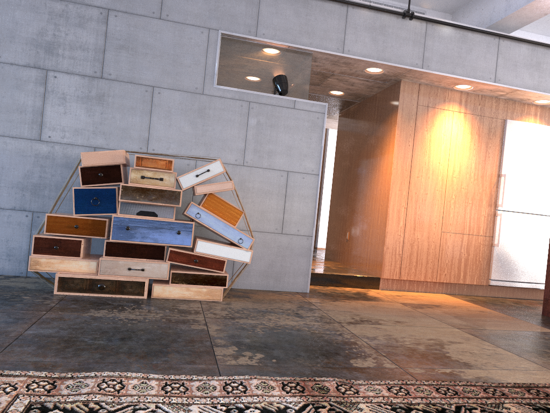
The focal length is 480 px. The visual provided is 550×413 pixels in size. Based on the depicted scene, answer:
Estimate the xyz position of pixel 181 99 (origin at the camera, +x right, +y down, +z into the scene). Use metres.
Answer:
(-1.19, -1.22, 4.97)

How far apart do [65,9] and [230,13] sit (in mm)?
1620

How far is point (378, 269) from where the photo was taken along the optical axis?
622cm

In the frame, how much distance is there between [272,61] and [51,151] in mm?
2485

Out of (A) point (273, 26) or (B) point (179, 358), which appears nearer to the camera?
(B) point (179, 358)

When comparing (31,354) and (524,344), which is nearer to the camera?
(31,354)

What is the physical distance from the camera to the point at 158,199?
4191 millimetres

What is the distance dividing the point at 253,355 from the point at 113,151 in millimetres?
2345

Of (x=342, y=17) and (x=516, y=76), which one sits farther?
(x=516, y=76)

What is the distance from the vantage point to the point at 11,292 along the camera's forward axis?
3862mm

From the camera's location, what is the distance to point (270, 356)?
2.84 meters

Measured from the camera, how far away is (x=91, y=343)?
9.03 feet

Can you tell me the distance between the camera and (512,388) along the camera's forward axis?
8.67ft

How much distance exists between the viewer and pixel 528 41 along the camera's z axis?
19.3 feet

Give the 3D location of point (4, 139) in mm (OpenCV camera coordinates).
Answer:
(-2797, -748, 4575)

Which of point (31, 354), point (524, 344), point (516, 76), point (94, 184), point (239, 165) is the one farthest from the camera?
point (516, 76)

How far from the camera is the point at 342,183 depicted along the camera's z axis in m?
7.88

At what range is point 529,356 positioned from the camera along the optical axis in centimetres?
346

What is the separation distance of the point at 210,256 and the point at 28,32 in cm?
282

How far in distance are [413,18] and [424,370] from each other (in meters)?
4.17

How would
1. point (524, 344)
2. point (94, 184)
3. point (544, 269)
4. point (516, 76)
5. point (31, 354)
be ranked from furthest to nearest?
1. point (544, 269)
2. point (516, 76)
3. point (94, 184)
4. point (524, 344)
5. point (31, 354)

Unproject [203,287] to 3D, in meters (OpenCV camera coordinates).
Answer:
(-0.84, 0.65, 4.33)

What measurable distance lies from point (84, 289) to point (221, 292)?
1166 millimetres
